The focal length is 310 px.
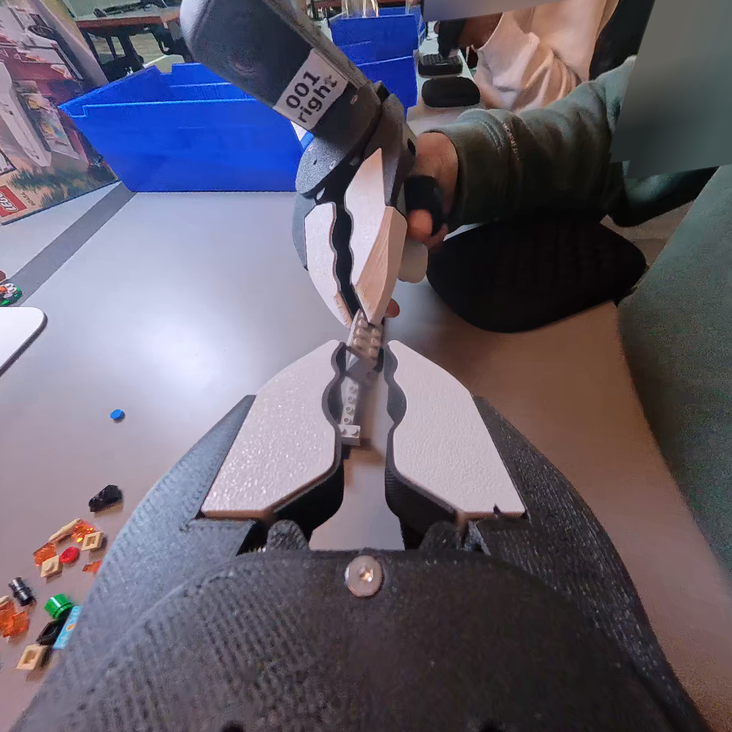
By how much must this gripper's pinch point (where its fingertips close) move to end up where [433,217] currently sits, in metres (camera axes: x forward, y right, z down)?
(0.028, 0.038, -0.074)

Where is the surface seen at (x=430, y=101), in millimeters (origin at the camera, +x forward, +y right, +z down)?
(701, 148, -604)

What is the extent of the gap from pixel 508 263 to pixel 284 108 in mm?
207

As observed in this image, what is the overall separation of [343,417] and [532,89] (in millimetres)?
810

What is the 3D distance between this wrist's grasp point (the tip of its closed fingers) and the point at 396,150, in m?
0.098

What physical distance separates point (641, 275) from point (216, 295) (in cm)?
38.7

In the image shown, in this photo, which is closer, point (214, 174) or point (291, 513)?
point (291, 513)

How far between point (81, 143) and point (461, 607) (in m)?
0.665

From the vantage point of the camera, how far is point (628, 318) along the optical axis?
0.232 metres

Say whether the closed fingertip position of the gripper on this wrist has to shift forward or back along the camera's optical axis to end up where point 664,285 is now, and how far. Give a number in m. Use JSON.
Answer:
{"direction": "forward", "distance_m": 0.057}

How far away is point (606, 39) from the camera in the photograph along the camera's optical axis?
0.617 meters

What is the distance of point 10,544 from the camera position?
7.04 inches

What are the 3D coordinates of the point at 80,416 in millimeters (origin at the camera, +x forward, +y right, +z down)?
(228, -212, 38)

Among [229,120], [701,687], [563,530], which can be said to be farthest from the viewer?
[229,120]

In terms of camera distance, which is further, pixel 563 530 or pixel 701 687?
pixel 701 687

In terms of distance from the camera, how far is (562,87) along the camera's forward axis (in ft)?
2.003

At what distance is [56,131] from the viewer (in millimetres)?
409

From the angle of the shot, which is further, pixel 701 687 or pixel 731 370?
pixel 731 370

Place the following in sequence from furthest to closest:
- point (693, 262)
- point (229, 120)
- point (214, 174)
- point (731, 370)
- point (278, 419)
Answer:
point (214, 174)
point (229, 120)
point (693, 262)
point (731, 370)
point (278, 419)

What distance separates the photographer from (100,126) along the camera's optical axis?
1.237 ft

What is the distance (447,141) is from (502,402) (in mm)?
201

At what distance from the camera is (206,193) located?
0.437m

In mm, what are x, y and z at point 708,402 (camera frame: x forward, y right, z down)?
(162, 180, 19)

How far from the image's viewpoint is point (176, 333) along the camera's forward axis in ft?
0.897

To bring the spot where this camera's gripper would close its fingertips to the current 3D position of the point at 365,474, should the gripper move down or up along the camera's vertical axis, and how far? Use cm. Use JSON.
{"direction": "down", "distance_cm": 7.6}

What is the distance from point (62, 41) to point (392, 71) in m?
0.480

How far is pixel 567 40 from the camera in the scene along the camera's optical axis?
601 mm
